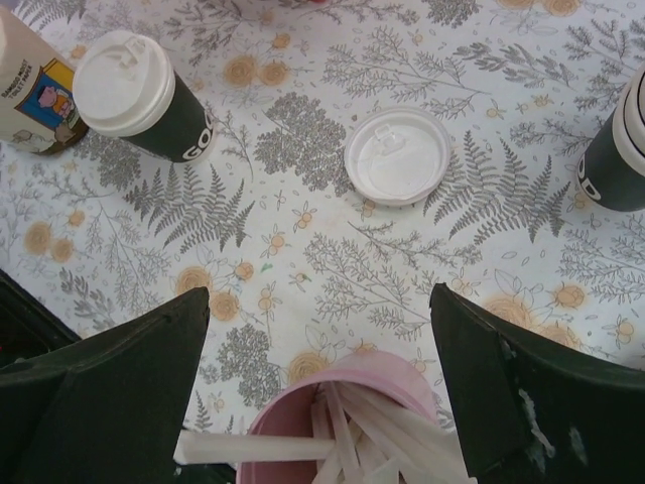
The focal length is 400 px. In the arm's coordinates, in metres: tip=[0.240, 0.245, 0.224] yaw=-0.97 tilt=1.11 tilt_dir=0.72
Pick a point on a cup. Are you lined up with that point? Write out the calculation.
Cup: pixel (133, 98)
Spot straight below the gripper: (380, 320)
Error right in the picture ≈ -0.177 m
Error up in the picture ≈ 0.170 m
Picture right, in the arm's axes = (cos(yaw), sin(yaw)) = (cos(-0.97), sin(-0.97)) = (0.565, -0.825)
Picture up, in the arm's axes = (-sin(yaw), cos(yaw)) = (0.825, 0.565)
Move = error right · picture right + error up · picture up = -0.177 · (0.565, -0.825) + 0.170 · (0.825, 0.565) = (0.040, 0.242) m
Goal = tip + move = (0.240, 0.245) + (0.040, 0.242) = (0.280, 0.487) m
Distance to move = √(0.040² + 0.242²) = 0.245 m
Lined up (within 0.02 m)? 0.245 ≥ 0.02, so no
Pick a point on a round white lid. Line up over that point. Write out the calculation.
Round white lid: pixel (397, 151)
Spot straight below the gripper: (380, 320)
Error right in the picture ≈ 0.022 m
Error up in the picture ≈ 0.149 m
Picture right, in the arm's axes = (cos(yaw), sin(yaw)) = (cos(-0.97), sin(-0.97)) = (0.565, -0.825)
Picture up, in the arm's axes = (-sin(yaw), cos(yaw)) = (0.825, 0.565)
Move = error right · picture right + error up · picture up = 0.022 · (0.565, -0.825) + 0.149 · (0.825, 0.565) = (0.135, 0.066) m
Goal = tip + move = (0.240, 0.245) + (0.135, 0.066) = (0.375, 0.311) m
Distance to move = √(0.135² + 0.066²) = 0.150 m
Already lined up (within 0.02 m)? 0.150 ≥ 0.02, so no
